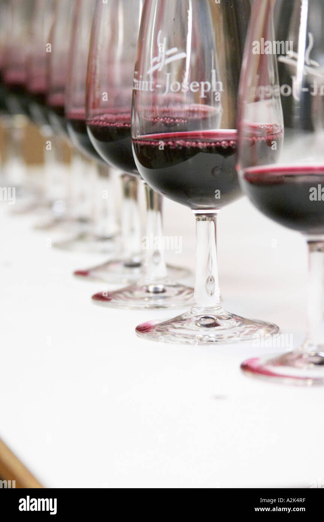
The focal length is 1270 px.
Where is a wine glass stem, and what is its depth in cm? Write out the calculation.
Position in the image: (153, 238)
Endpoints: (146, 183), (154, 281)
Apparent size = √((154 − 146)² + (281 − 183)²) = 98 px
Actual size ≈ 5.2 cm
Depth = focal length × actual size ÷ apparent size = 1270 × 5.2 ÷ 98 = 67.4 cm
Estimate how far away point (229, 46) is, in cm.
56.1
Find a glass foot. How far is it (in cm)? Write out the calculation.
Position in the image: (205, 328)
Endpoints: (136, 329), (278, 327)
Apparent size = √((278 − 136)² + (329 − 327)²) = 142 px
Actual size ≈ 6.4 cm
Depth = focal length × actual size ÷ apparent size = 1270 × 6.4 ÷ 142 = 57.2 cm
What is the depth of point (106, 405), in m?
0.493
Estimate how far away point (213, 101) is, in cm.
55.6
